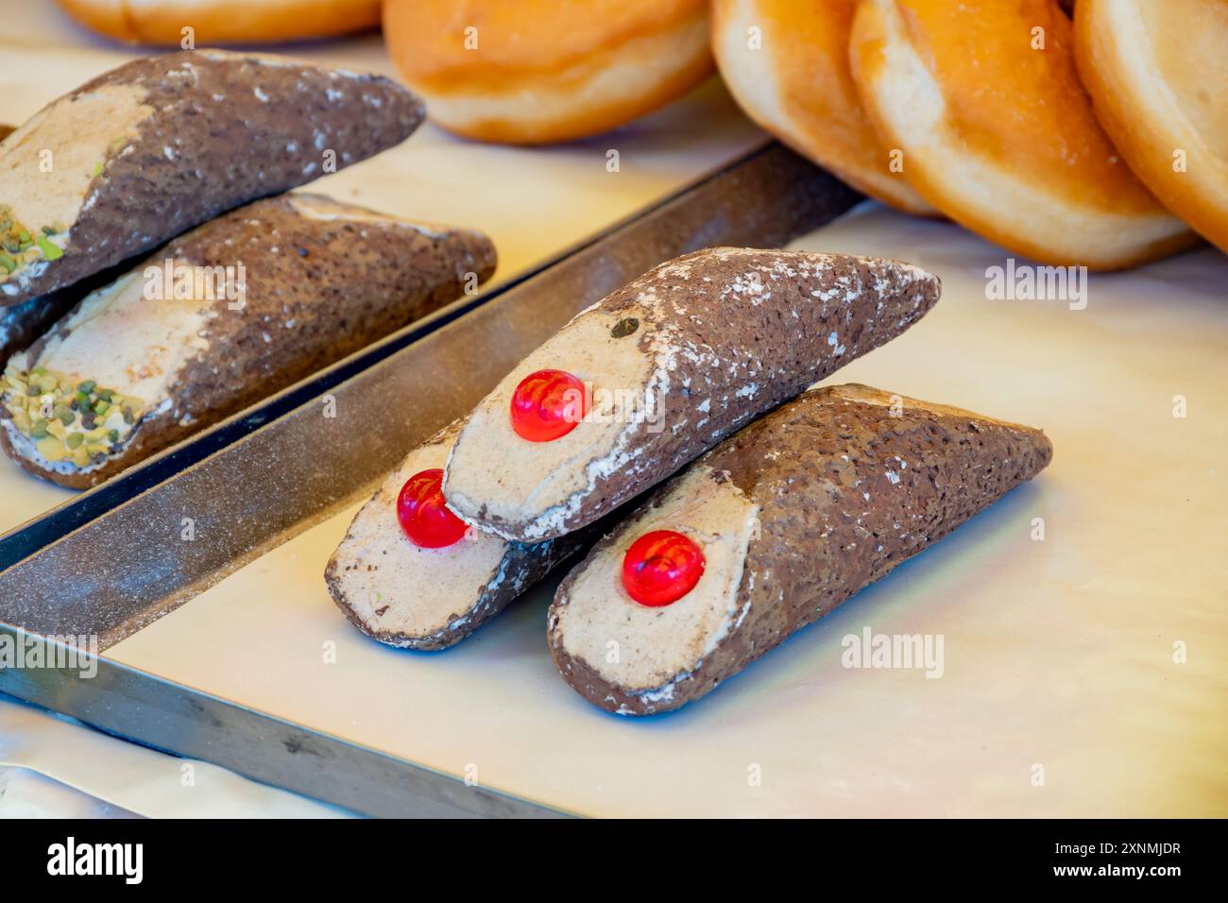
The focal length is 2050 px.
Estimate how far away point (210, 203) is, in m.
0.640
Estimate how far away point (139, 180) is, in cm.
60.8
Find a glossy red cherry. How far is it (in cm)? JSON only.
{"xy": [662, 568], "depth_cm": 49.9}
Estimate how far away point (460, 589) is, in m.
0.528
